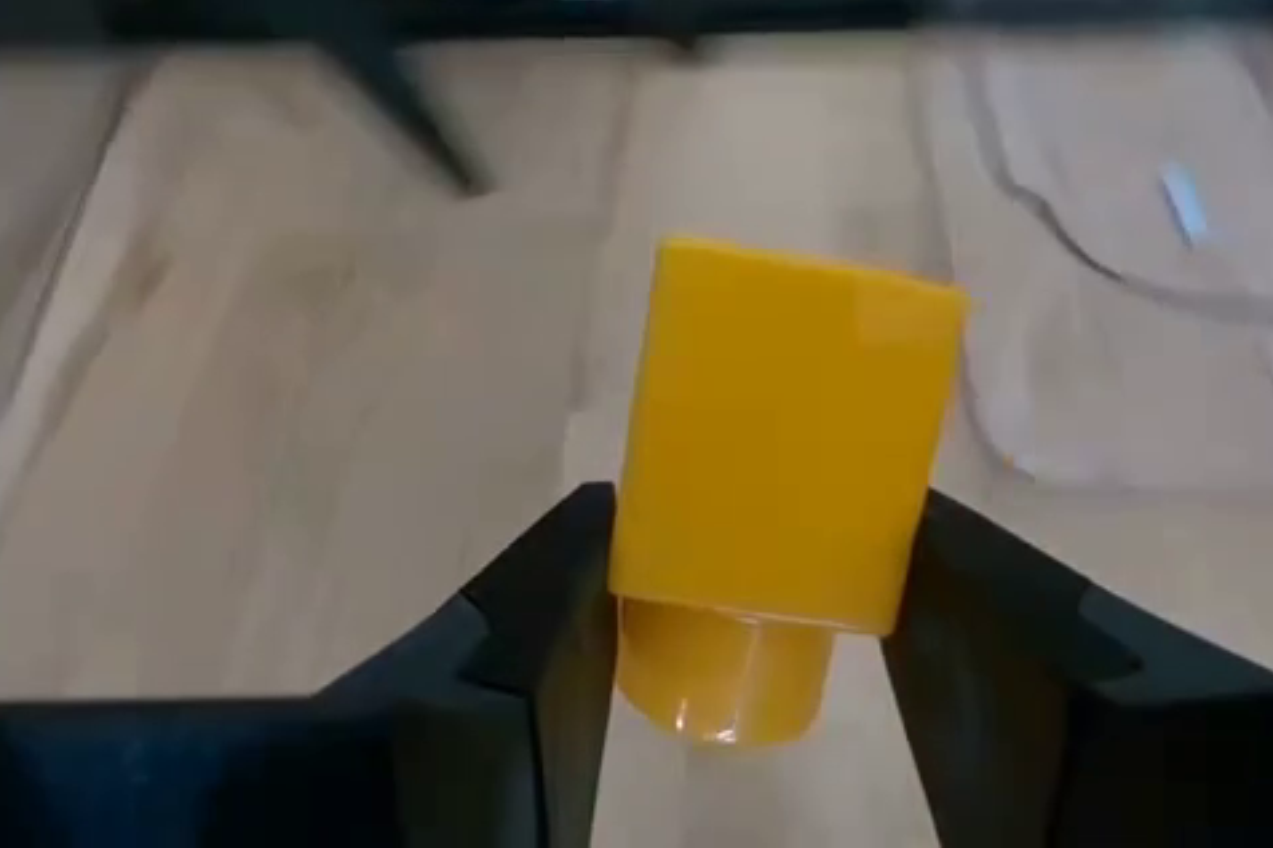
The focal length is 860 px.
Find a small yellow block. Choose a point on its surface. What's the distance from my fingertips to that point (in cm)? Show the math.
Where the fingertips would meet: pixel (739, 518), depth ≈ 10.9 cm
Small yellow block: pixel (800, 349), depth ≈ 8.6 cm
Forward = object depth − fingertip depth = 8.6 − 10.9 = -2.3 cm
Right of the fingertips ≈ 0.4 cm
Down from the fingertips ≈ -2.1 cm
Straight-line distance = √(forward² + right² + down²) = √((-2.3)² + 0.4² + (-2.1)²) = 3.1 cm
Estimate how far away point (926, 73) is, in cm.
39.3
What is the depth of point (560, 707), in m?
0.068
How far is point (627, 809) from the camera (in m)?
0.228
